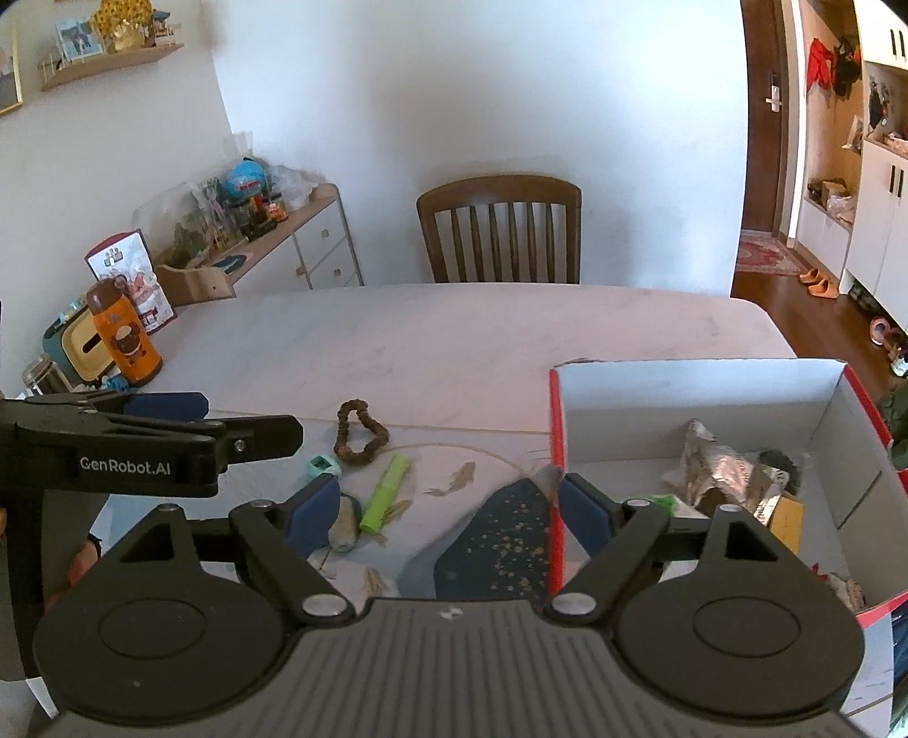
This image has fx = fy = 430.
width (the brown scrunchie):
5.3 cm.
the green marker z distance from camera:
34.2 cm.
the brown scrunchie distance to camera:
40.5 cm.
